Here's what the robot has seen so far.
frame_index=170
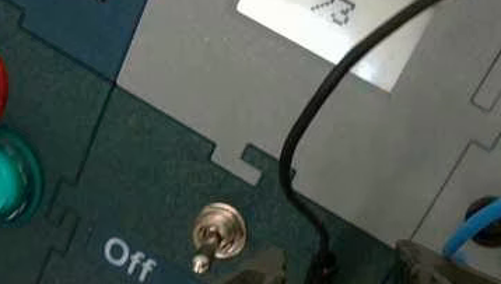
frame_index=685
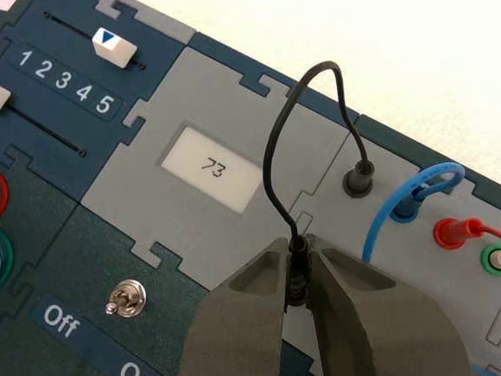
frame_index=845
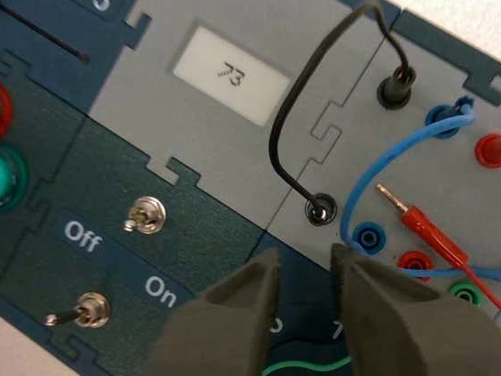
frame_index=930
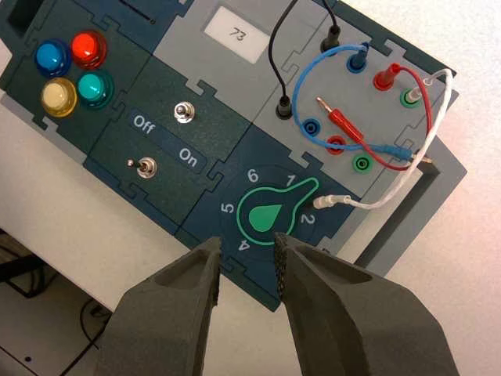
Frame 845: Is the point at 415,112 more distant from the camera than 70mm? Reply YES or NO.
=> YES
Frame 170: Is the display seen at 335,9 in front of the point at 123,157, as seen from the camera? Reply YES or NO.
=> YES
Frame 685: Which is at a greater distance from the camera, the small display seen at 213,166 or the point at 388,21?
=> point at 388,21
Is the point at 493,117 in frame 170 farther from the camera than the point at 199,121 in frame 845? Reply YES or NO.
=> NO
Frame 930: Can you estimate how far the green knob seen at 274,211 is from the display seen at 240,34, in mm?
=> 140
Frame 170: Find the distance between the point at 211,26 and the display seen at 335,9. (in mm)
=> 36
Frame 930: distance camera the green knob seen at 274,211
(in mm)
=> 238
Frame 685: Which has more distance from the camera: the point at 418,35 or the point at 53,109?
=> point at 418,35
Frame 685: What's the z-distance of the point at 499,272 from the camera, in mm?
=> 152
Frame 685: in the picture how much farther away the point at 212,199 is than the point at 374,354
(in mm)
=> 113
